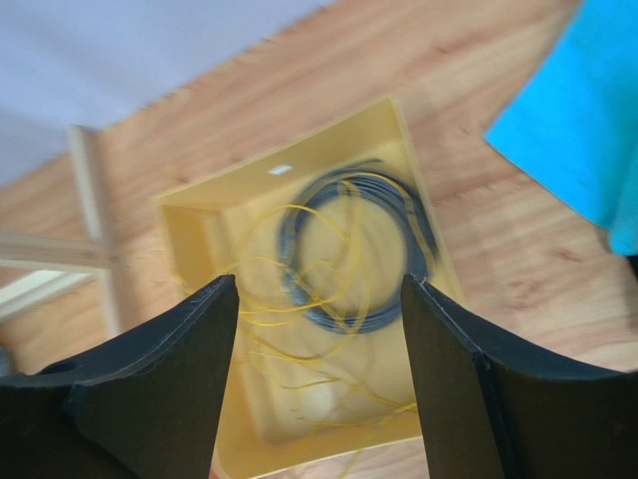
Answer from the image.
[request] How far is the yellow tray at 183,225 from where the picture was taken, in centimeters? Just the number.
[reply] 32.8
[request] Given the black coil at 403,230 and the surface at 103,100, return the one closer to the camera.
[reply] black coil at 403,230
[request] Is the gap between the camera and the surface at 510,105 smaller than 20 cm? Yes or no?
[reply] no
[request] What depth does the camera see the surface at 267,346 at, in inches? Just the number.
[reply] 13.2
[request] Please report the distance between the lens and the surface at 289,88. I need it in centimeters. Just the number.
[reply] 36.2
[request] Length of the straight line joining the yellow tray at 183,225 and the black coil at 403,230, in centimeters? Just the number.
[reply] 16.5
